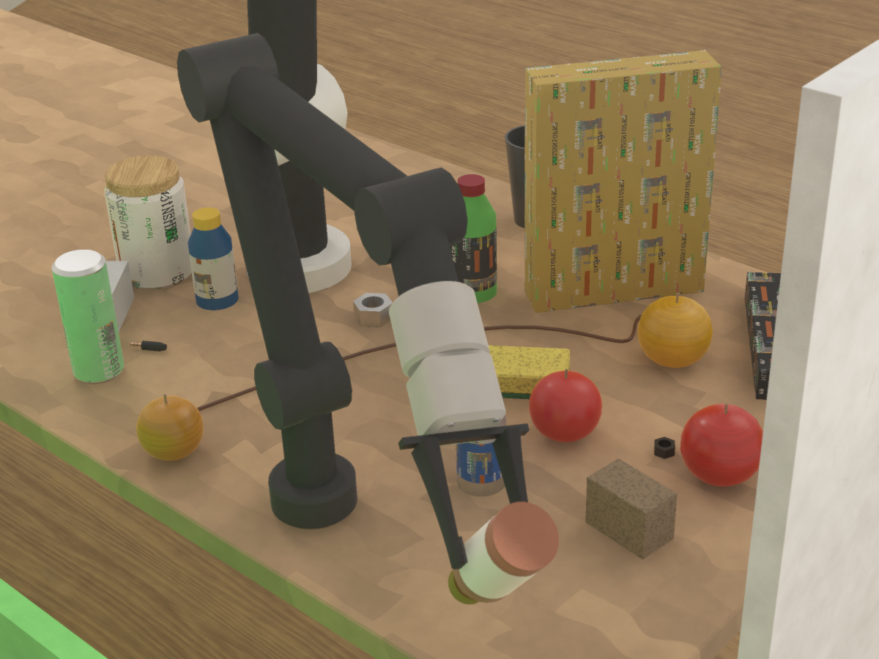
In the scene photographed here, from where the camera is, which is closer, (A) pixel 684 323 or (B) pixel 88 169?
(A) pixel 684 323

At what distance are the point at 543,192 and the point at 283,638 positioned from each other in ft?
3.19

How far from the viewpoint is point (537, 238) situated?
58.89 inches

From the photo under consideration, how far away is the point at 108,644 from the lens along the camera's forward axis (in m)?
2.14

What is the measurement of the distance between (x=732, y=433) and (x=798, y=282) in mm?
560

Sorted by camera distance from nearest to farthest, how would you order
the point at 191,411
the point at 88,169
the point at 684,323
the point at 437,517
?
the point at 437,517 → the point at 191,411 → the point at 684,323 → the point at 88,169

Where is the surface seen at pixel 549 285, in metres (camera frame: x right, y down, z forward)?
(0.120, -0.048, 1.530)

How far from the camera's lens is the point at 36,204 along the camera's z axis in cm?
181.2

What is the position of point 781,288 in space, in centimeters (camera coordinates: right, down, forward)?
(17.2, -2.0, 70.4)

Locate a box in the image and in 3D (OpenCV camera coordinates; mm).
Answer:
(619,179), at (190, -159, 1477)

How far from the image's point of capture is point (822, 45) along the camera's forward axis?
13.715 feet

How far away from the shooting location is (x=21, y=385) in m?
1.45

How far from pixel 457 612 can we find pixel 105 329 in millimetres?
505

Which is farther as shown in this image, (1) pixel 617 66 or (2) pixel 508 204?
(2) pixel 508 204

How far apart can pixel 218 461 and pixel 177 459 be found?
3.8 centimetres

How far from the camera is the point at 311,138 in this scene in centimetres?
107.4

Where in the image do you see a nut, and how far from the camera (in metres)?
[372, 310], 1.522 metres

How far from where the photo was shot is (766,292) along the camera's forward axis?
150.1 centimetres

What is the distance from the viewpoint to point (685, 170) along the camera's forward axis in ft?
4.88
